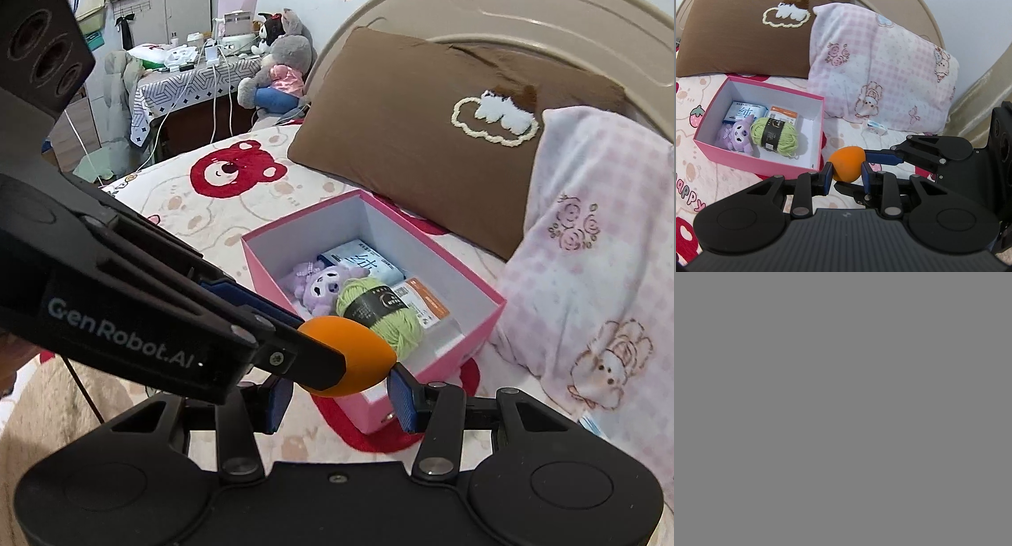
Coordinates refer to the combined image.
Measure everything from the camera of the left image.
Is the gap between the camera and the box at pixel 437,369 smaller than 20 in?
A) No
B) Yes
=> B
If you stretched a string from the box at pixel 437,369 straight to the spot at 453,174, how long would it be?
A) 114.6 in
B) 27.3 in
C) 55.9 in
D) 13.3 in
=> D
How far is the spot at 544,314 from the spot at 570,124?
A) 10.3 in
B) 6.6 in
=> A
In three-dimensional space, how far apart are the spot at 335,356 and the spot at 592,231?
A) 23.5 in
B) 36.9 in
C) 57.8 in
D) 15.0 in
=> D
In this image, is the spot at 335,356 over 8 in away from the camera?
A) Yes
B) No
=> B
